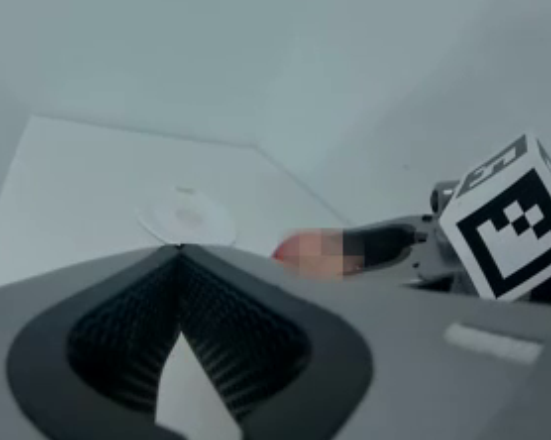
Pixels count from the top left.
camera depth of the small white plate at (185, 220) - 416 mm
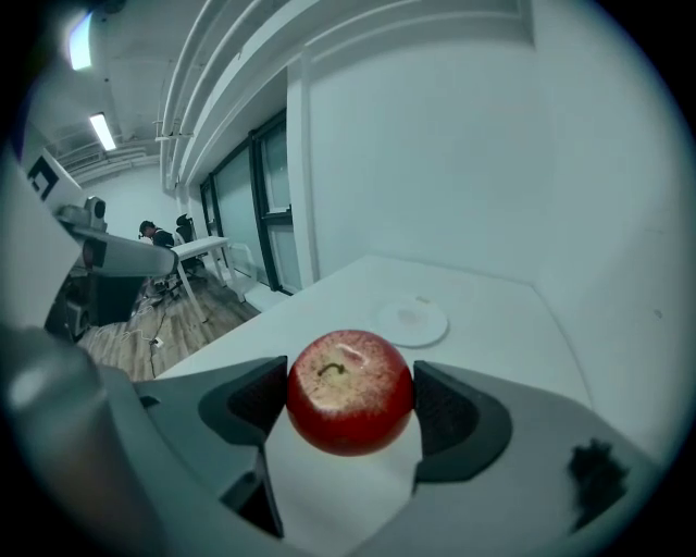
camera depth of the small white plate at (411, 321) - 270 mm
